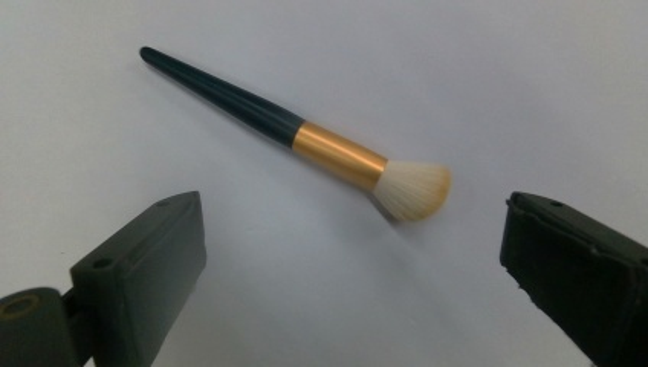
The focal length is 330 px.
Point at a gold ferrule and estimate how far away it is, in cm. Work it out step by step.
Pixel: (329, 149)
Edge pixels: (296, 134), (380, 176)
Apparent span = √((380 - 296)² + (176 - 134)²) = 94 px
Physical span ≈ 4.5 cm
Depth = focal length × physical span / apparent span = 330 × 4.5 / 94 = 15.8 cm
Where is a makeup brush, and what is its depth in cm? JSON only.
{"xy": [408, 185], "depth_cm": 15.1}
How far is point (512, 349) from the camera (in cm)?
16.3
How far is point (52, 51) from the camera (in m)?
0.182
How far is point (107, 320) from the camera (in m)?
0.060
